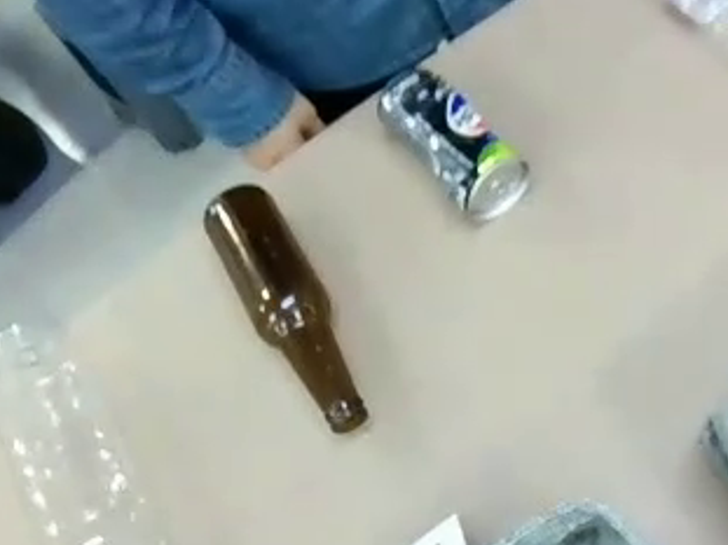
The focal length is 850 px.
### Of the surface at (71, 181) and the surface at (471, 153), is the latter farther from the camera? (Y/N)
N

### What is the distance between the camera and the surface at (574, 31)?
61.6 cm

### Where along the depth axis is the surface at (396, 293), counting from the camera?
57.3 cm

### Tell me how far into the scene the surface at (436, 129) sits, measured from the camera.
56.7 cm

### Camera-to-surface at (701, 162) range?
54.0 cm

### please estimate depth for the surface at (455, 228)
58.0 cm

